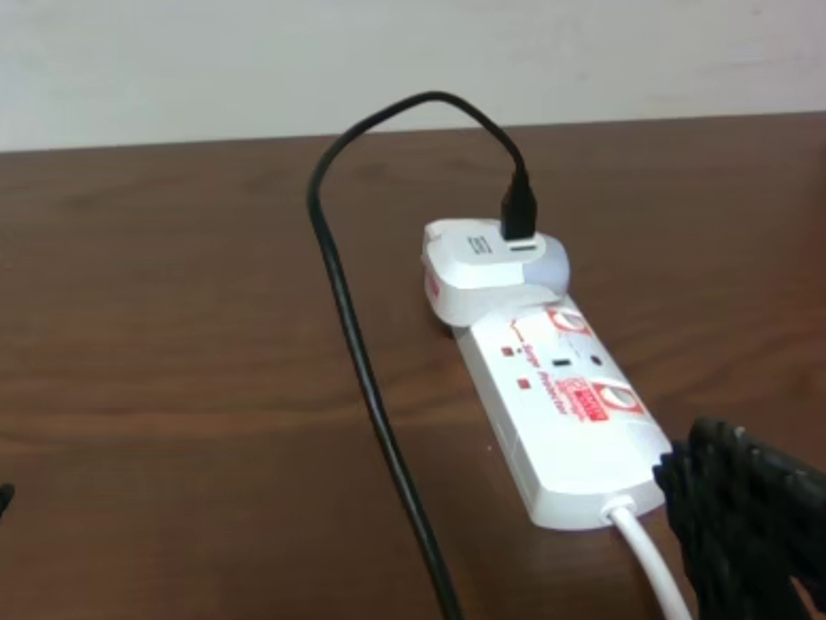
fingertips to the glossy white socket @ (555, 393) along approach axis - 0.18 m
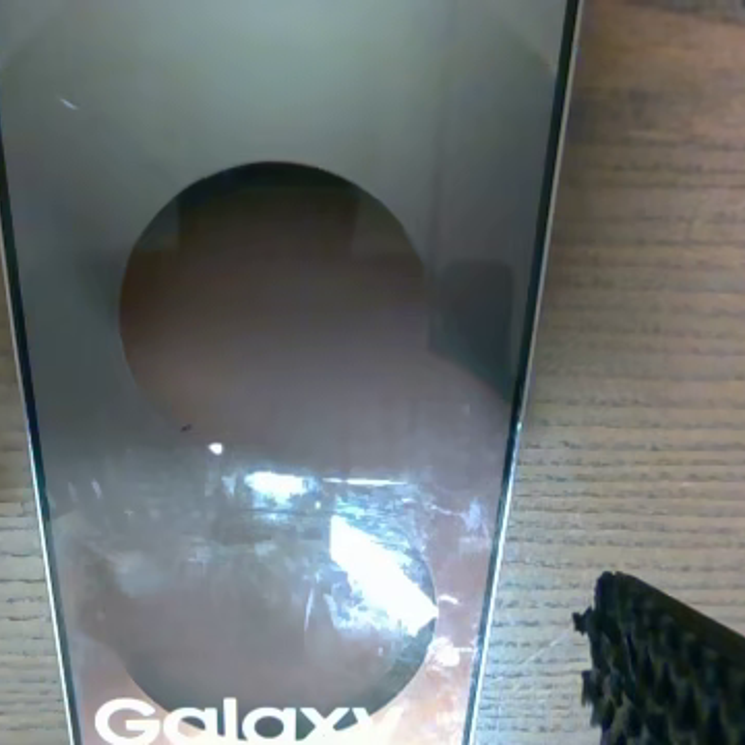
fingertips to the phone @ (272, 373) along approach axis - 0.02 m
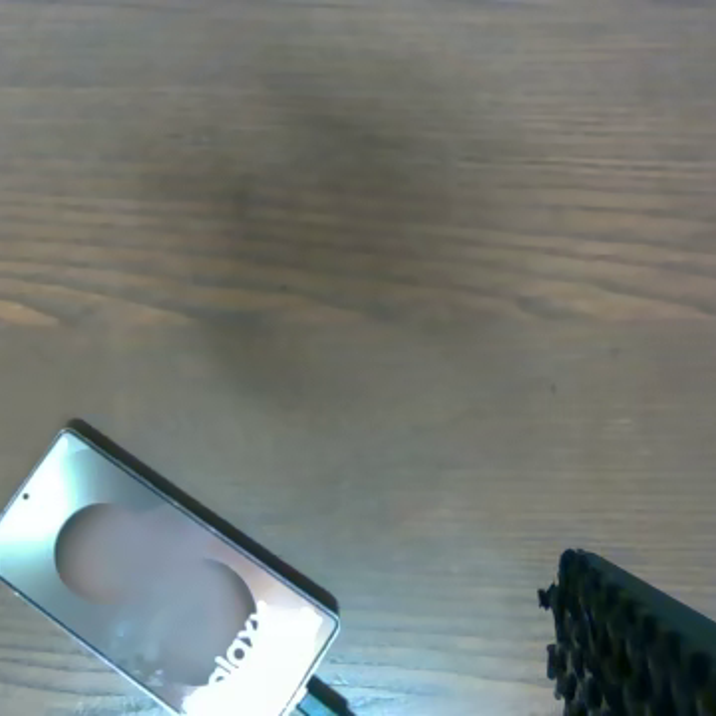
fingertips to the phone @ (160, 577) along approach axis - 0.15 m
